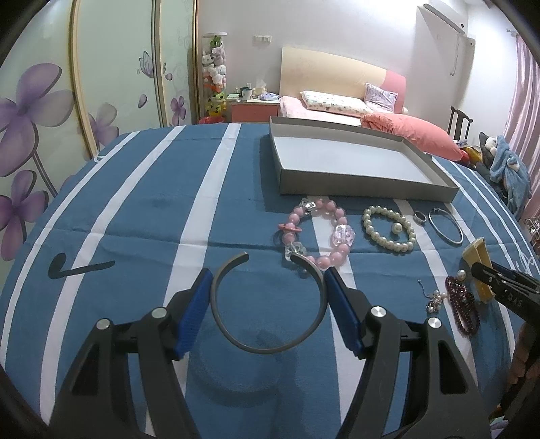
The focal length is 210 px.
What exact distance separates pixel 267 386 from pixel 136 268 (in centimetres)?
14.6

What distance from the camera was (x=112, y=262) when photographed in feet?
0.52

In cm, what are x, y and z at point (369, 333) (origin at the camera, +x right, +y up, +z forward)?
(3.7, -4.2, 6.3)

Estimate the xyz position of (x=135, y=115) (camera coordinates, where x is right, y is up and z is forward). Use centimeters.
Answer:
(-78.5, 61.2, 91.1)

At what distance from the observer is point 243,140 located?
35.2 centimetres

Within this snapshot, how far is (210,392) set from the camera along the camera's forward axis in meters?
0.10

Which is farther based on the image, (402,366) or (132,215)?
(132,215)

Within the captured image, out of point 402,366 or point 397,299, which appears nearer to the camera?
point 402,366

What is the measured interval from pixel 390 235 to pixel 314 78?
2.13 metres

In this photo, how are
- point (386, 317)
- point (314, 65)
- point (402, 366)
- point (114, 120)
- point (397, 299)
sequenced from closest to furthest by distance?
point (386, 317), point (402, 366), point (397, 299), point (114, 120), point (314, 65)

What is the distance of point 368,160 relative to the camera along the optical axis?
33.3cm

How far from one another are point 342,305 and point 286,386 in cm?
7.7

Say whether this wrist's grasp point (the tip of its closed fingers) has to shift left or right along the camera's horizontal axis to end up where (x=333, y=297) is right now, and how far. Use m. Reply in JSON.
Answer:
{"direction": "right", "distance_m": 0.032}

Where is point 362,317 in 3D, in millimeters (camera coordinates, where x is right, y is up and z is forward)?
(36, -38, 69)

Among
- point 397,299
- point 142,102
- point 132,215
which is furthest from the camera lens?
point 142,102

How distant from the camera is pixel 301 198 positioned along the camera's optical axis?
0.24 meters

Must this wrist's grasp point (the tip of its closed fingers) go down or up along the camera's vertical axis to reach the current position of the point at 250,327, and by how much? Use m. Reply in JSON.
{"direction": "down", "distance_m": 0.041}

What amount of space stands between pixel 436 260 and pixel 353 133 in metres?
0.31

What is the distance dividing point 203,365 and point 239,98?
204.6 centimetres

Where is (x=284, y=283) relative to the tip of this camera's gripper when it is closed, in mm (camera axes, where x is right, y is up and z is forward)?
(12, -16, 31)

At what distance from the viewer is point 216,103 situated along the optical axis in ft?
5.78

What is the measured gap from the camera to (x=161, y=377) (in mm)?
41

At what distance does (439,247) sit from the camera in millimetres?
194

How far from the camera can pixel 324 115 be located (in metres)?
1.49

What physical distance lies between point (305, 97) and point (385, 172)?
1.71m

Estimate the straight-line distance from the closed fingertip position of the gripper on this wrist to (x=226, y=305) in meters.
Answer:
0.04
